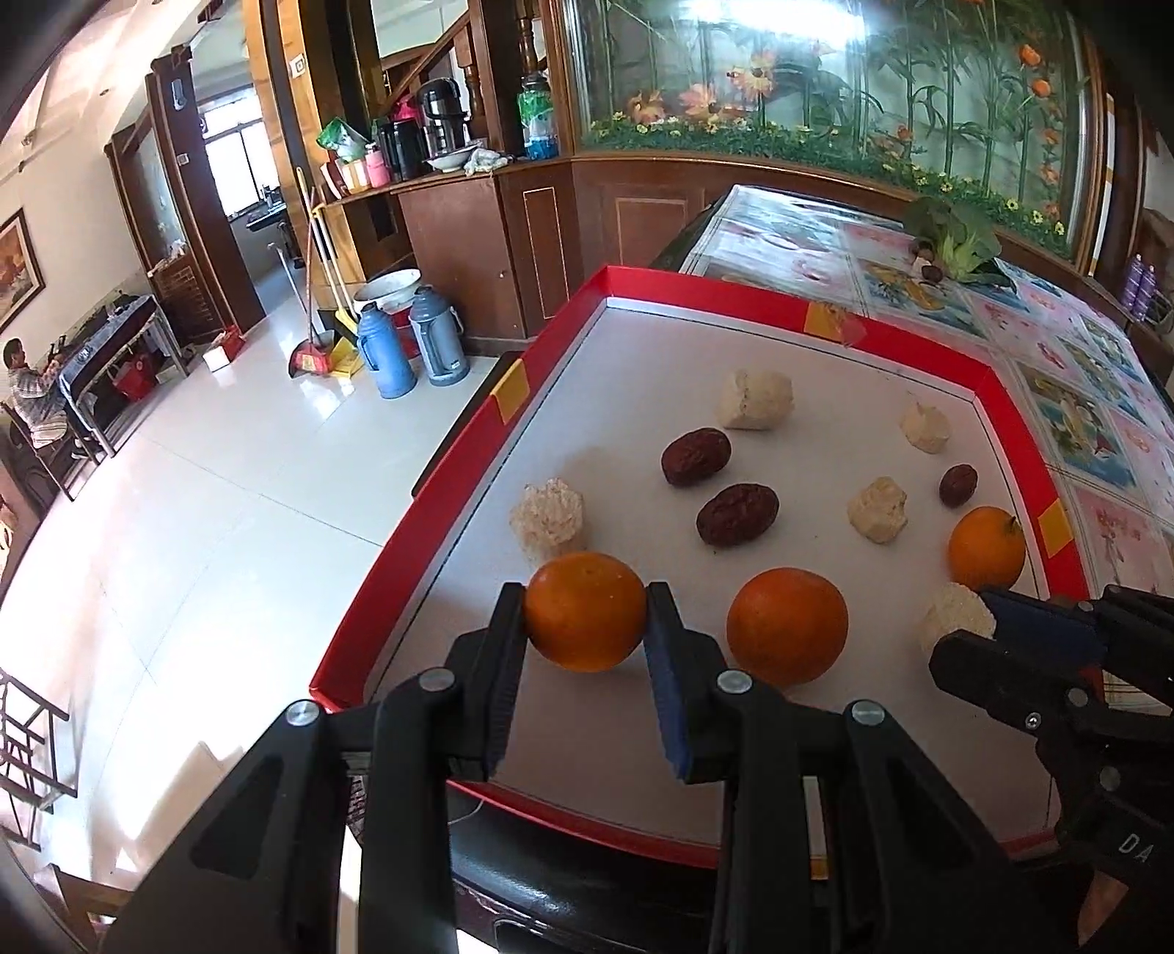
Does the box @ (230, 343) lie farther from the camera than the round fruit @ (585, 607), or closer to it?
Farther
one word, left or right: which side of the round fruit @ (585, 607) is the box @ (230, 343) on in the picture?
Left
Would you say the round fruit @ (585, 607) is wider than 5 centimeters?
No
In the image, to move the box @ (230, 343) to the round fruit @ (585, 607), is the direction down or up?
Down
